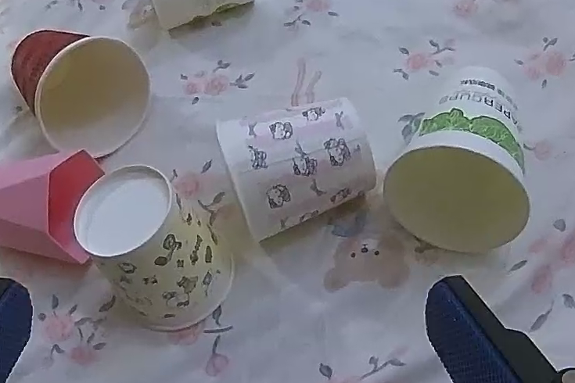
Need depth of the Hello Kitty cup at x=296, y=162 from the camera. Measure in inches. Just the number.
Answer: 9.1
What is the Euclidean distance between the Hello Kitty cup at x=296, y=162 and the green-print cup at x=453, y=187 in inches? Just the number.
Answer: 3.0
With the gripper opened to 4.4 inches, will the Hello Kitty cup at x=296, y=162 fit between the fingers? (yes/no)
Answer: yes
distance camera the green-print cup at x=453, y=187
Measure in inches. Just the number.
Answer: 8.0
